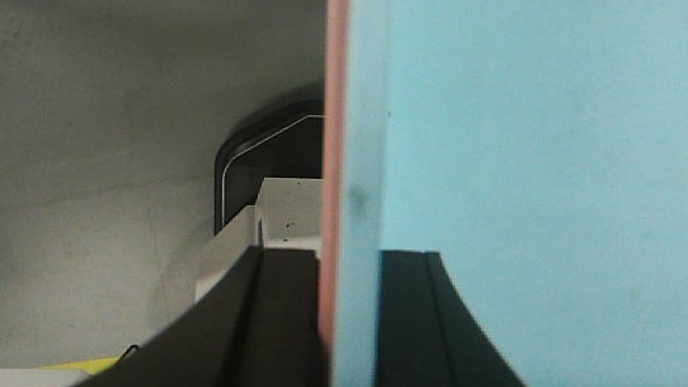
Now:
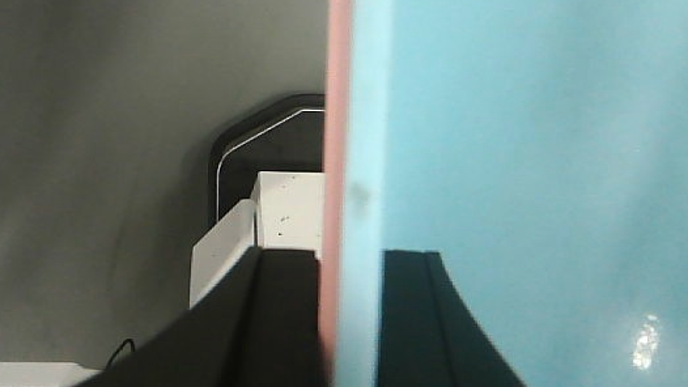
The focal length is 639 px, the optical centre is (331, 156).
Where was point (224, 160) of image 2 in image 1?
[229, 165]
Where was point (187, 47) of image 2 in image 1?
[192, 54]
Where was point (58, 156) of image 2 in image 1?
[63, 162]
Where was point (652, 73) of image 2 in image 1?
[642, 75]
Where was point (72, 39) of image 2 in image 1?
[78, 47]
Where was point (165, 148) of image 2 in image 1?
[170, 154]
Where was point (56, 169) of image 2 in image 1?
[62, 175]
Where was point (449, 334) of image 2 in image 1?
on the gripper
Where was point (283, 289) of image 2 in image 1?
on the gripper
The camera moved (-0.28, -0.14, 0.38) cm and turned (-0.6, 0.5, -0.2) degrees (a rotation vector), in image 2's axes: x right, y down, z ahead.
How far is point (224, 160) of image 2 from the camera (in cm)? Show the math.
Same point in image 1: (229, 165)
Lens distortion: small
With the camera's turn undone = (229, 165) rotated by (0.6, -0.5, 0.2) degrees = (223, 158)
Disparity in y = 158 − 160 = -2 px, too small to triangulate
Depth ≈ 106.7 cm
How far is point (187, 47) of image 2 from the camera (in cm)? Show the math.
Same point in image 1: (192, 54)
Lens distortion: small
With the camera's turn undone = (192, 54) rotated by (0.6, -0.5, 0.2) degrees = (186, 46)
Disparity in x = 186 − 187 = -1 px, too small to triangulate
Depth ≈ 97.5 cm
